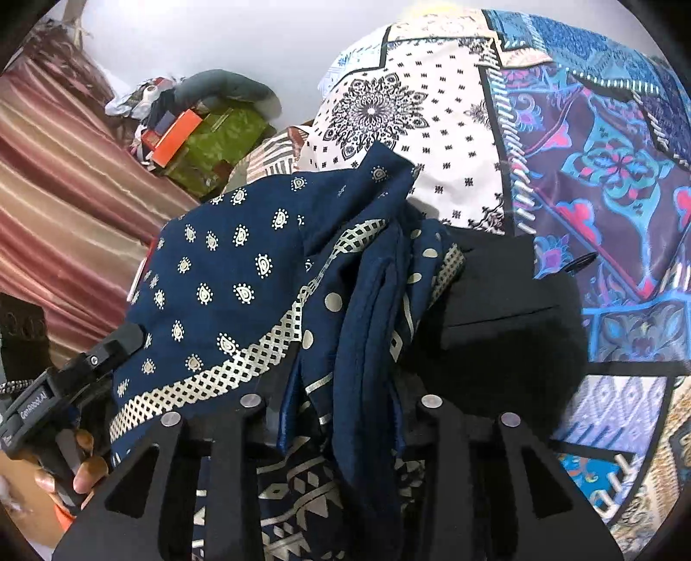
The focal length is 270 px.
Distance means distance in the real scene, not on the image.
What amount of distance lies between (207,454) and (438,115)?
238 millimetres

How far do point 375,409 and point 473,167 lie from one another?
0.155 metres

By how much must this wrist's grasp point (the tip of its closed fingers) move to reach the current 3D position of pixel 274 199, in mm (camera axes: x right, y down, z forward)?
(-35, -83, 5)

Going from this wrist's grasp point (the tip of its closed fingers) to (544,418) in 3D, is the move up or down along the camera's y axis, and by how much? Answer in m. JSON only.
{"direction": "down", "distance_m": 0.021}

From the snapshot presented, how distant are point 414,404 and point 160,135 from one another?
1.331 meters

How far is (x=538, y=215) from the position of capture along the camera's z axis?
0.388 feet

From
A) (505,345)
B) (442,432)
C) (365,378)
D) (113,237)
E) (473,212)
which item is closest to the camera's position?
(442,432)

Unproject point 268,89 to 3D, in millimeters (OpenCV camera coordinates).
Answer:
(-342, -974, 1034)

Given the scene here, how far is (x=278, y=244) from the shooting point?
12.9cm

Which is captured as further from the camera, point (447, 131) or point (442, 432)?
point (447, 131)

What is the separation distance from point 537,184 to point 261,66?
1.333 meters

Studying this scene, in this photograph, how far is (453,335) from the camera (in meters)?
0.126

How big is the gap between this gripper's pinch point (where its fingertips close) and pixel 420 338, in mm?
45

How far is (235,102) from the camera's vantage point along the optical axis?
40.09 inches

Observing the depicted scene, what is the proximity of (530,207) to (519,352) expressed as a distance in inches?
3.37

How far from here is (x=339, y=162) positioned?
0.193 meters

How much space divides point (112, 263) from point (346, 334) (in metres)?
1.574

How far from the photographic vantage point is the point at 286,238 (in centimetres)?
12.8

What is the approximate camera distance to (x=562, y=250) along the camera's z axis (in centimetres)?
10.5

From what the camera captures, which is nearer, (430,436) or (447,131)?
(430,436)

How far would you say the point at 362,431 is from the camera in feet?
0.252

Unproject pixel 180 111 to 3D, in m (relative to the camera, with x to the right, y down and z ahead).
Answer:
(-0.678, -0.750, 0.819)

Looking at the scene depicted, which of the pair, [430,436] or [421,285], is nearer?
[430,436]

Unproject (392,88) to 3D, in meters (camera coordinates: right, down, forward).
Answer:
(0.047, -0.169, 0.180)

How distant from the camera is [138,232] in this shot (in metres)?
1.198

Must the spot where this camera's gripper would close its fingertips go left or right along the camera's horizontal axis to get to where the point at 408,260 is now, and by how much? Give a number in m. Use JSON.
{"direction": "right", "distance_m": 0.030}

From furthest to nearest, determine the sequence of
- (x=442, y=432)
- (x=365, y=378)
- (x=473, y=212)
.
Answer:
(x=473, y=212) > (x=365, y=378) > (x=442, y=432)
